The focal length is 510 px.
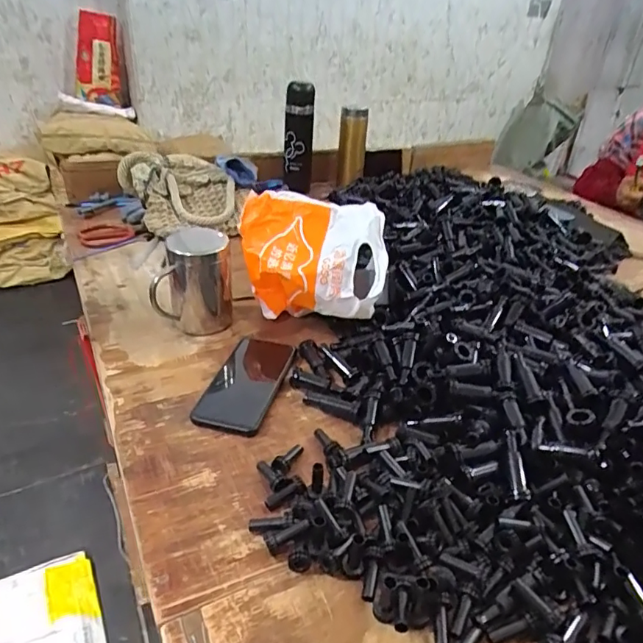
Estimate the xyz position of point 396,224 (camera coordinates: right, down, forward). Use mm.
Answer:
(139, -178, 937)

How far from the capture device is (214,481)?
47.0 cm

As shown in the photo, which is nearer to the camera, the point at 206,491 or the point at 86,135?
the point at 206,491

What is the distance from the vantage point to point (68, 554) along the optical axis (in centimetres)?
114.4

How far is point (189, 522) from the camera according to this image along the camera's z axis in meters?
0.431

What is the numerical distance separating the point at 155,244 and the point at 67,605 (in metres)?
0.778

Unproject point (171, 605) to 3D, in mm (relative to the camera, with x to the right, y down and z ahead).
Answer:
(-111, 209, 374)

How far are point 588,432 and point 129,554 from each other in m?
1.090

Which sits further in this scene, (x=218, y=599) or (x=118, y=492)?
(x=118, y=492)

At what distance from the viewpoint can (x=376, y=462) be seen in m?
0.479

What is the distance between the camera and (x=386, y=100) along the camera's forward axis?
8.617 feet

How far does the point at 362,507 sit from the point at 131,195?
788 mm

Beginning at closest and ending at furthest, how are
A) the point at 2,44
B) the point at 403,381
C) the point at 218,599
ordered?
the point at 218,599, the point at 403,381, the point at 2,44

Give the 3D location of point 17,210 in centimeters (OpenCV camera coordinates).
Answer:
(-113.8, -41.4, 190.2)

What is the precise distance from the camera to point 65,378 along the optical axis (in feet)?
5.829

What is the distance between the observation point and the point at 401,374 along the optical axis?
0.571m

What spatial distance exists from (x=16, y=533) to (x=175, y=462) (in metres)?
1.001

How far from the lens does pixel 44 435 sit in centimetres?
142.8

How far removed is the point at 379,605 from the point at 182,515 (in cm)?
17.8

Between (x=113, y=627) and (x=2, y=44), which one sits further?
(x=2, y=44)

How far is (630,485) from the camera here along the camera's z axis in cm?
45.5

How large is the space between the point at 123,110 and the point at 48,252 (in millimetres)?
743

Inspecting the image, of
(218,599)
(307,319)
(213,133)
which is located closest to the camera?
(218,599)
